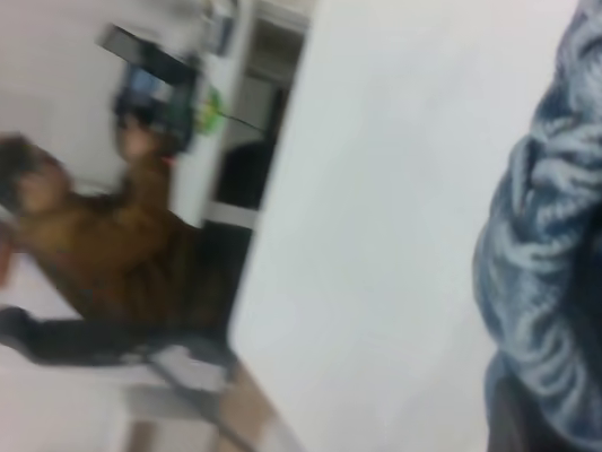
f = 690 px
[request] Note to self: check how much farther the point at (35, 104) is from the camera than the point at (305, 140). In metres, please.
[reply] around 2.39m
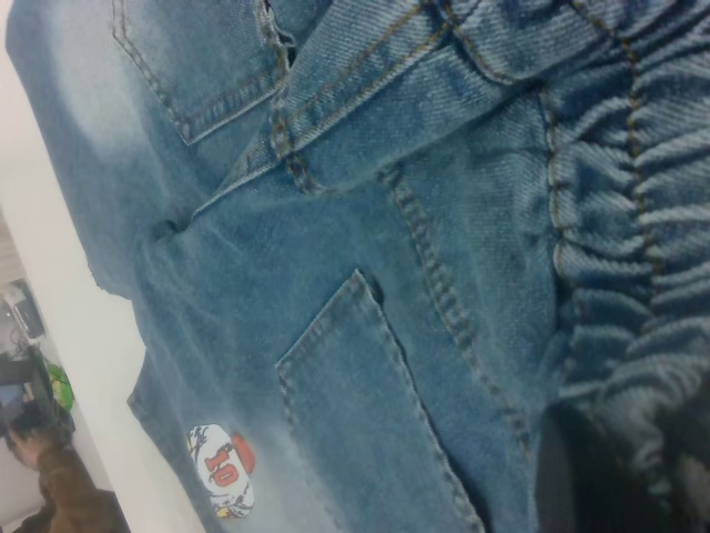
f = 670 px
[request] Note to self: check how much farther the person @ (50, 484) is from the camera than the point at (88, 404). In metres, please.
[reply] around 1.12m
